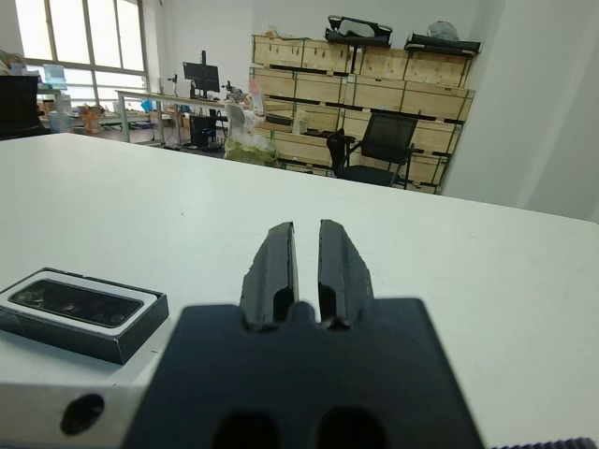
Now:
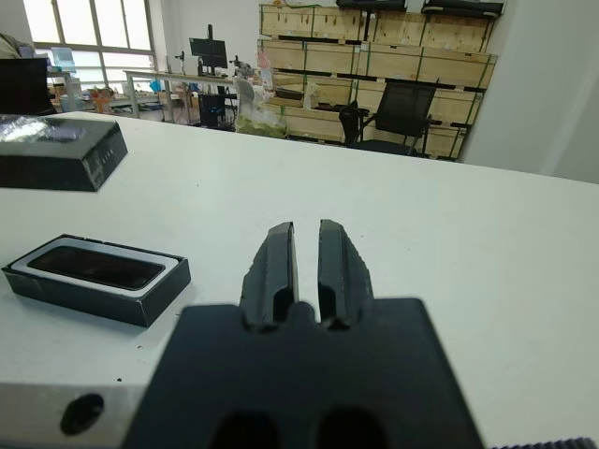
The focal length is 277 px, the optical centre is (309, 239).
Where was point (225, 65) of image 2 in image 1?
[217, 89]
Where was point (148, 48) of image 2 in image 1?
[141, 69]
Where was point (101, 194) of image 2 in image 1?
[82, 222]
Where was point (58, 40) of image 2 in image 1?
[51, 57]
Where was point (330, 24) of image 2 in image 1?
[319, 57]
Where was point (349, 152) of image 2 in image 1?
[334, 181]
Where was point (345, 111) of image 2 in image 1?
[332, 138]
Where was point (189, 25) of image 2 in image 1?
[183, 50]
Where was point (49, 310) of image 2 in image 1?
[26, 345]
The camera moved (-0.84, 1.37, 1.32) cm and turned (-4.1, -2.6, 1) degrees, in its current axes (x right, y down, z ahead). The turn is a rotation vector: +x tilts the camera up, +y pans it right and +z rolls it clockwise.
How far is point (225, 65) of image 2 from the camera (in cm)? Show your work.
Match in image 1: (217, 89)
Lens distortion: small
With the camera's turn undone = (217, 89) rotated by (4.1, 2.6, -1) degrees = (224, 66)
Parallax in x = 224 - 225 = -1 px, too small to triangulate
Depth: about 337.5 cm
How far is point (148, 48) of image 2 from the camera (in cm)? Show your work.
Match in image 1: (141, 69)
Lens distortion: small
With the camera's turn undone = (141, 69) rotated by (4.1, 2.6, -1) degrees = (147, 49)
Parallax in x = 147 - 148 = -1 px, too small to triangulate
Depth: about 424.5 cm
